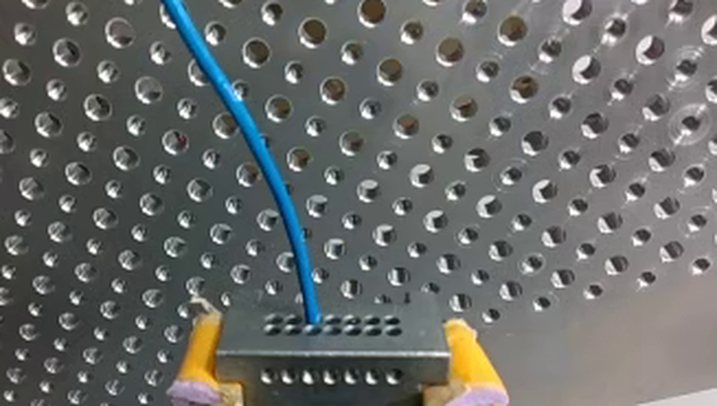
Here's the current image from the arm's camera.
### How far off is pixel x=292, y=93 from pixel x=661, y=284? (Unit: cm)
The estimated distance from pixel x=292, y=93 to pixel x=661, y=284 is 15.8 centimetres.

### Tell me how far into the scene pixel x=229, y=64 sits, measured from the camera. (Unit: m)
The camera sees pixel x=229, y=64 at a depth of 0.219 metres.

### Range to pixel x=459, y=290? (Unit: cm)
Seen from the camera, pixel x=459, y=290 lies at a depth of 26.2 centimetres.

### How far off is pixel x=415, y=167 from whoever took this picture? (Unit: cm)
The distance between the lens and pixel x=415, y=167 is 24.2 centimetres.

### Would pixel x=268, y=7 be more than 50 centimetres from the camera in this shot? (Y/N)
N.

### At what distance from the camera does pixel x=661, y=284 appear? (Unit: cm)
The z-distance from the camera to pixel x=661, y=284 is 26.0 centimetres.

